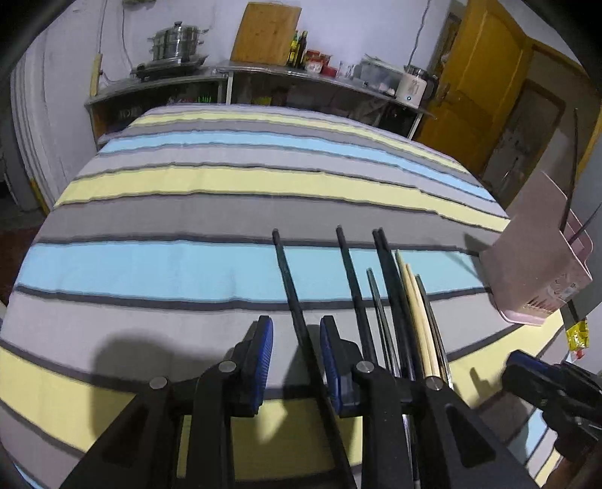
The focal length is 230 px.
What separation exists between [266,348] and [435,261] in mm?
173

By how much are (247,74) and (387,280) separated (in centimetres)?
132.1

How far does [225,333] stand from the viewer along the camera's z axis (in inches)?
4.68

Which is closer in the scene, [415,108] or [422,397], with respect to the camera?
[422,397]

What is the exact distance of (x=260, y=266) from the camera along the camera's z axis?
0.150m

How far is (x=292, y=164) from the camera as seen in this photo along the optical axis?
0.237 meters

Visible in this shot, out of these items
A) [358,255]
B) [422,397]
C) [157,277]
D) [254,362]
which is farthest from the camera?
[358,255]

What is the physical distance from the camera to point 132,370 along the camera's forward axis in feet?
0.299

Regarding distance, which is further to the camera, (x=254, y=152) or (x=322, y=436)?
(x=254, y=152)

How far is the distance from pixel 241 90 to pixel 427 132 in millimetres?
1150

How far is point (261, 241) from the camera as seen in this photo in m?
0.162

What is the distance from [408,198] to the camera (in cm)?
24.8

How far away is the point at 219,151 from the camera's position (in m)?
0.231

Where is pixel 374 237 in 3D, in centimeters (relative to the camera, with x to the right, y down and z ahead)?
(6.6, -2.2, 19.0)

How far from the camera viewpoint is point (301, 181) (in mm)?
218

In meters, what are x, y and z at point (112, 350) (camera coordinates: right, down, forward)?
(-0.106, 0.050, 0.093)

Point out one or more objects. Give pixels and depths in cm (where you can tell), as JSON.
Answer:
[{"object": "stacked steel steamer pot", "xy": [179, 40]}, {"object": "wooden cutting board", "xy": [265, 33]}, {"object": "yellow-brown wooden door", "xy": [477, 82]}, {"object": "steel counter", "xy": [264, 71], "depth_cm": 73.2}, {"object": "white electric kettle", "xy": [412, 87], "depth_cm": 82.0}]

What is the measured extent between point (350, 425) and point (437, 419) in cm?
6.8
